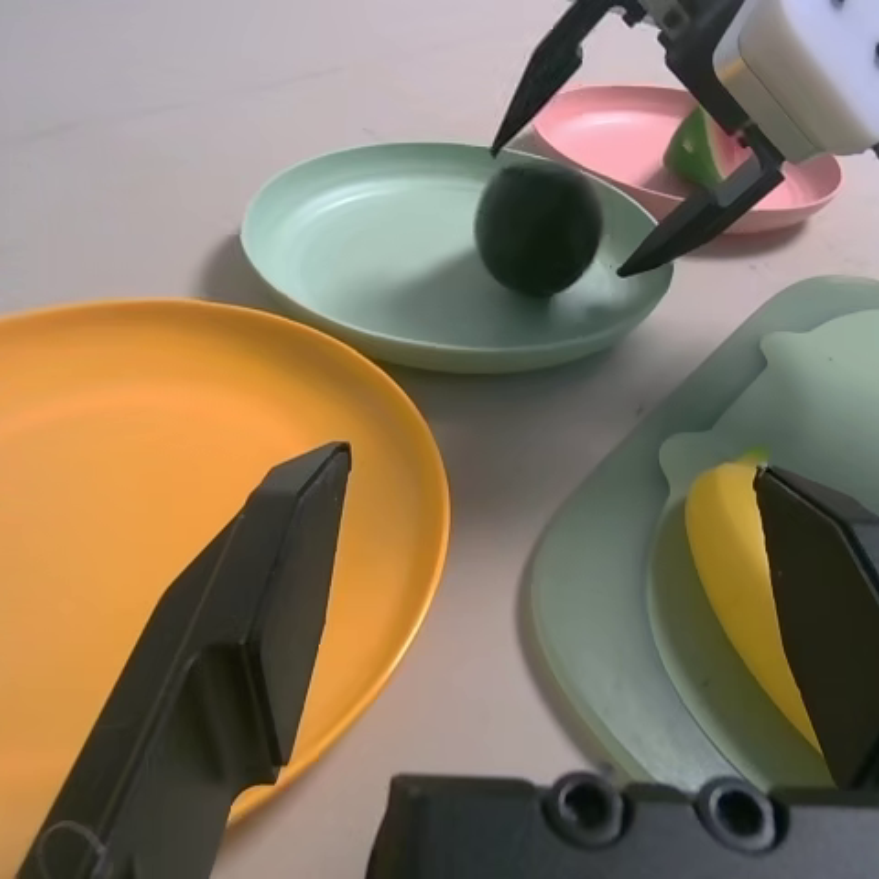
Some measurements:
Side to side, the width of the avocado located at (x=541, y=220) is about 0.05 metres.
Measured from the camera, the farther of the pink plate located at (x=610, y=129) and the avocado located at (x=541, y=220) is the pink plate.
